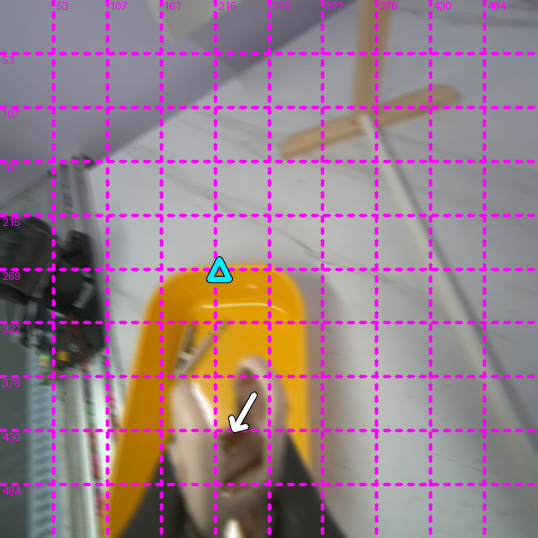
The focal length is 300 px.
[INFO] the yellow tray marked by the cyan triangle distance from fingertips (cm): 22.3
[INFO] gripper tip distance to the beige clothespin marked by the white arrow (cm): 1.2
